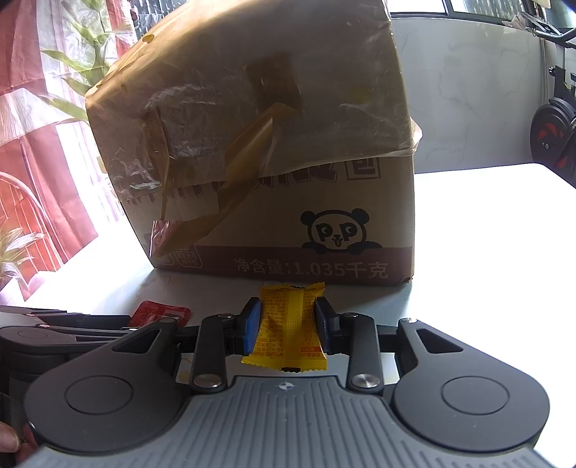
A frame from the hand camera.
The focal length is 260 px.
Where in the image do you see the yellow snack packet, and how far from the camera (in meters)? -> (x=288, y=332), 0.128 metres
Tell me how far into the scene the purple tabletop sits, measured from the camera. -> No purple tabletop in this image.
